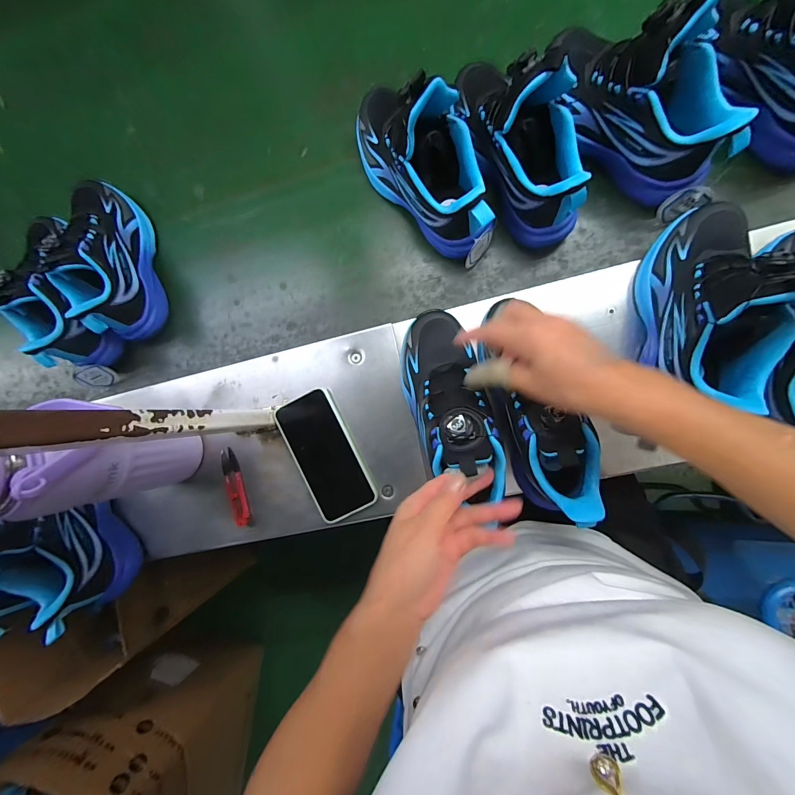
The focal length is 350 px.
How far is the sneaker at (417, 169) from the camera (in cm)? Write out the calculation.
Edge pixels: (411, 79), (469, 269)
Actual size across the line of sight: about 22.5 cm
Size in pixels = sqrt((469 - 411)^2 + (269 - 79)^2) = 199 px
Distance from the camera = focal length * actual size / size in pixels = 350 * 22.5 / 199 = 39.6 cm
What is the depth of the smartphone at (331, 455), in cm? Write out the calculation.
Edge pixels: (297, 398), (354, 514)
Actual size across the line of sight: about 16.4 cm
Size in pixels = sqrt((354 - 297)^2 + (514 - 398)^2) = 129 px
Distance from the camera = focal length * actual size / size in pixels = 350 * 16.4 / 129 = 44.5 cm
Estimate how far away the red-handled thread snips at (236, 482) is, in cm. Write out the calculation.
Edge pixels: (226, 448), (245, 526)
Actual size across the line of sight: about 10.6 cm
Size in pixels = sqrt((245 - 226)^2 + (526 - 448)^2) = 80 px
Distance from the camera = focal length * actual size / size in pixels = 350 * 10.6 / 80 = 46.4 cm
